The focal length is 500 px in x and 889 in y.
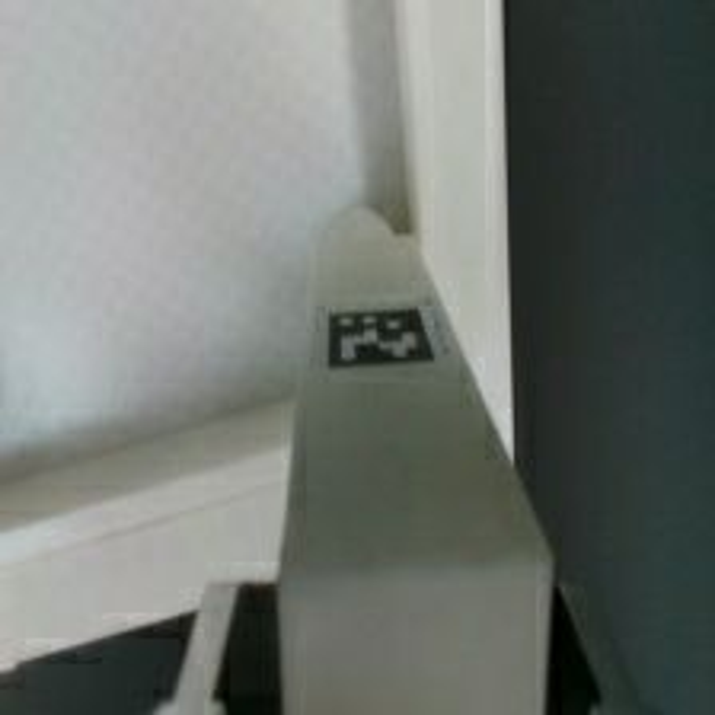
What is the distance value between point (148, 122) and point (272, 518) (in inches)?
3.33

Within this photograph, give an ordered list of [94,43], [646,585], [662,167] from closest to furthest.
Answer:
[94,43] < [662,167] < [646,585]

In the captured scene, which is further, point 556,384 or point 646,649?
point 646,649

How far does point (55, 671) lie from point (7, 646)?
40 mm

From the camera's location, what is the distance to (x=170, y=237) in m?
0.175

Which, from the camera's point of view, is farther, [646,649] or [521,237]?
[646,649]

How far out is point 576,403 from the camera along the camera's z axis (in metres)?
0.199

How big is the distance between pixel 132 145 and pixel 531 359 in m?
0.150

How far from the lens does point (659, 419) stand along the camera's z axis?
20.3 centimetres

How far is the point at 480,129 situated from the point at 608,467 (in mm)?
106

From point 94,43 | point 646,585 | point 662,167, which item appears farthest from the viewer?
point 646,585

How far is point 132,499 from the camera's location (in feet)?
0.563

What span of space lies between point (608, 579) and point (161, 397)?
7.31 inches

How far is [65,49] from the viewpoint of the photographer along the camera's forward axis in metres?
0.162

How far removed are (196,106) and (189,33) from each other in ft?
0.042

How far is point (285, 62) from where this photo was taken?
0.168 meters

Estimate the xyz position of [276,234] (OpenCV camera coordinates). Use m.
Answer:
(-0.030, -0.023, 0.178)

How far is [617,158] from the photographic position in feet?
0.600

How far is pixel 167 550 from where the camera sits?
16.7 cm

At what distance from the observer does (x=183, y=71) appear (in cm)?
16.6

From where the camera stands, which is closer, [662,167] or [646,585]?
[662,167]

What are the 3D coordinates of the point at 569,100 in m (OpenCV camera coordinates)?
(0.073, -0.050, 0.178)

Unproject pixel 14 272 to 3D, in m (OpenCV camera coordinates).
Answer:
(-0.119, -0.015, 0.173)
